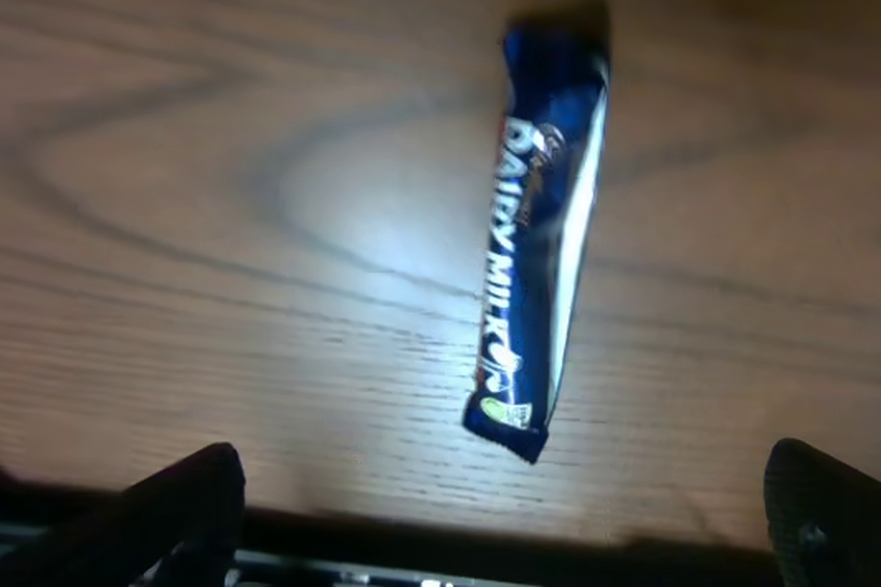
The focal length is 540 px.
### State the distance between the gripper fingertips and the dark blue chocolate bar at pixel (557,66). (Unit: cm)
12 centimetres

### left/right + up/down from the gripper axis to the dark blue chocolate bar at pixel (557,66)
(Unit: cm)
2 centimetres to the right, 6 centimetres up

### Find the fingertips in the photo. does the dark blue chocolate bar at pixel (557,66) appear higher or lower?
higher

